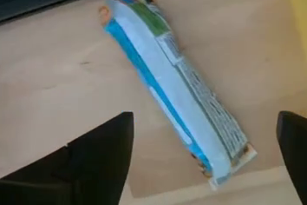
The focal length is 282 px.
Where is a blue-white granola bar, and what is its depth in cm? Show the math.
Pixel: (172, 93)
Edges: (154, 96), (194, 69)
Size in pixels = √((194 − 154)² + (96 − 69)²) = 48 px
Actual size ≈ 3.0 cm
Depth = focal length × actual size ÷ size in pixels = 282 × 3.0 ÷ 48 = 17.6 cm
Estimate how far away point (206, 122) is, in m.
0.169
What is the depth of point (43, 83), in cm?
19.6
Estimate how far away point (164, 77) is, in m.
0.165
